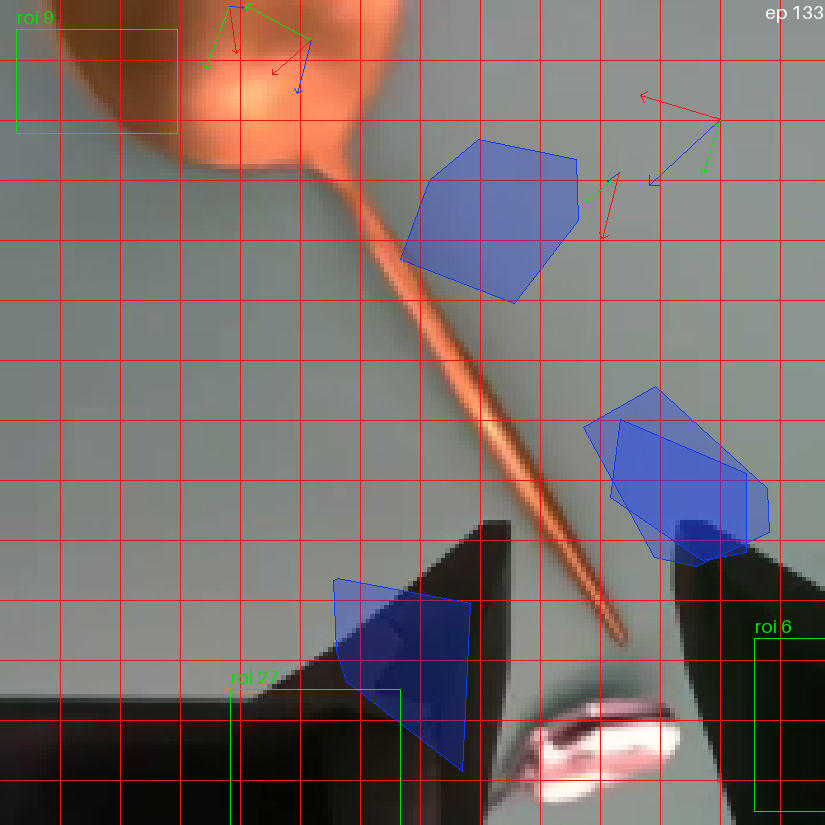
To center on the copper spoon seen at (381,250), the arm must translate left.
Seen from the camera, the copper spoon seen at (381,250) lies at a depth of 13.6cm.
